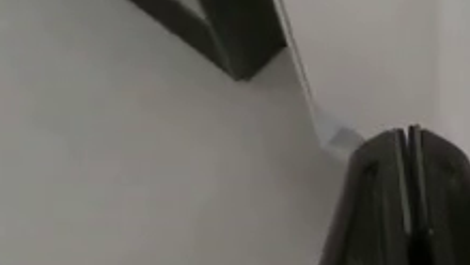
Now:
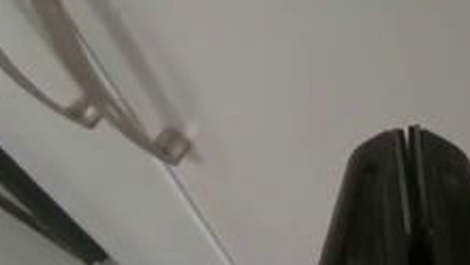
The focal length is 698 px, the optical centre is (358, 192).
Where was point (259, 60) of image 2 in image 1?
out of view
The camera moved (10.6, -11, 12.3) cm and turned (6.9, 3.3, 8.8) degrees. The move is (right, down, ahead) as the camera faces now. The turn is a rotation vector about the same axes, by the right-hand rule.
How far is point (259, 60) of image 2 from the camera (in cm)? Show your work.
In image 1: out of view, so can't triangulate
Depth ~ 18.1 cm
